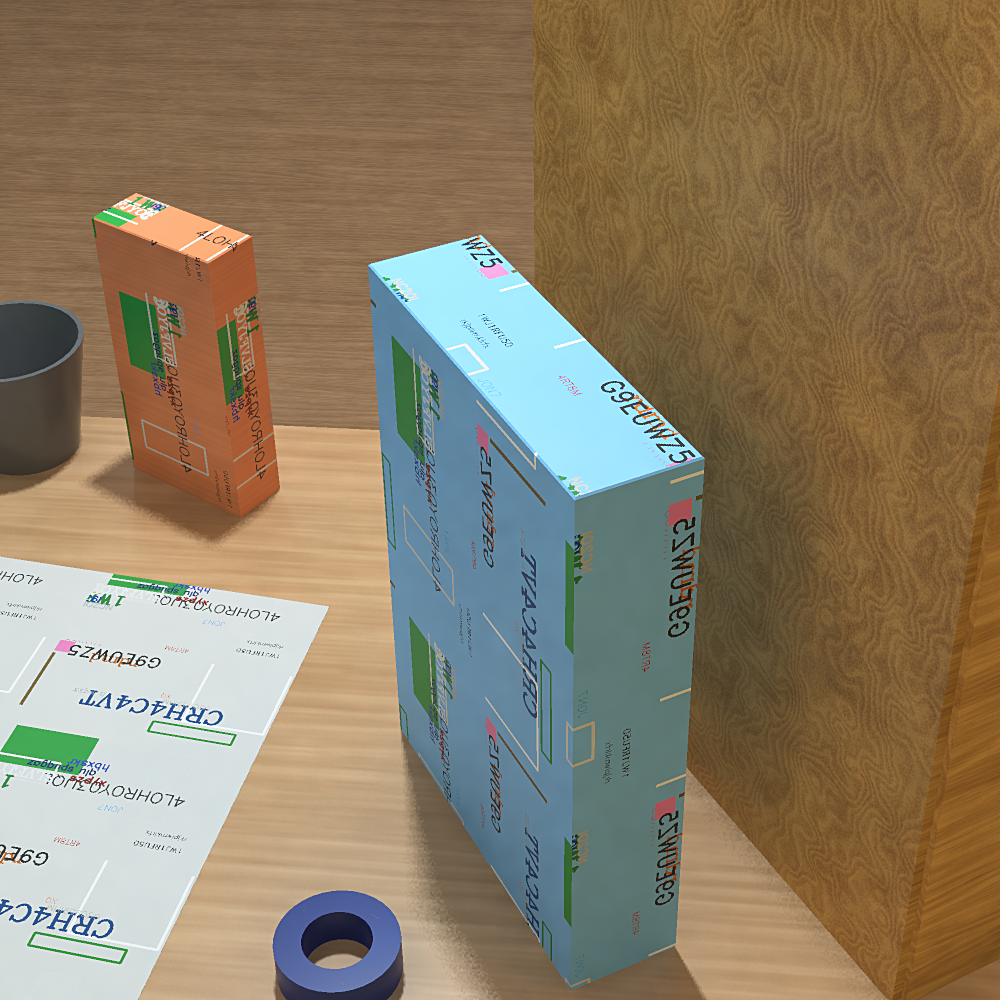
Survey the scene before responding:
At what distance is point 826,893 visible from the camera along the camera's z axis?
848 mm

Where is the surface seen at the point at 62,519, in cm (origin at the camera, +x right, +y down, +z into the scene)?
(-25.9, 1.2, 111.2)

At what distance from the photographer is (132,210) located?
1.050m

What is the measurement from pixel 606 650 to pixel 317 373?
174.5 centimetres

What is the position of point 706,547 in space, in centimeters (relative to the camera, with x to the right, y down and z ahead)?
(9.3, 2.1, 84.9)

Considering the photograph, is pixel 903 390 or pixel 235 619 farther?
pixel 235 619

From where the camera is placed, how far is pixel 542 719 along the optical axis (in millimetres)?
764

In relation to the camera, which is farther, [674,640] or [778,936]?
[778,936]

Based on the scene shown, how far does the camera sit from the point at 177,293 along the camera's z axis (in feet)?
3.390

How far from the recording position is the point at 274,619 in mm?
1036

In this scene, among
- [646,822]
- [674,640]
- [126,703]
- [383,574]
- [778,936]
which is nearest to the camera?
[674,640]

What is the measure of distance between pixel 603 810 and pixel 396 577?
0.583 feet

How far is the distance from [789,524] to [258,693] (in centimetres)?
33.8

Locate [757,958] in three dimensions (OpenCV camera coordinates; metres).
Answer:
(0.116, 0.206, 0.846)

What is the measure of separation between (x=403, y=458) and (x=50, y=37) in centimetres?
268.3

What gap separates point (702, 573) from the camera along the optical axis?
0.861 metres

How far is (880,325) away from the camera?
26.61 inches

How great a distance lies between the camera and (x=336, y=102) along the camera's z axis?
306.0 centimetres

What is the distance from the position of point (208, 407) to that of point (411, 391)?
304 millimetres

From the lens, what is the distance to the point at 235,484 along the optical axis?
1.094 meters

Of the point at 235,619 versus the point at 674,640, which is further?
the point at 235,619

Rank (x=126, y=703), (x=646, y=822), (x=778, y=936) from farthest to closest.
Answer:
1. (x=126, y=703)
2. (x=778, y=936)
3. (x=646, y=822)

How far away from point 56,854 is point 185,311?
12.13 inches
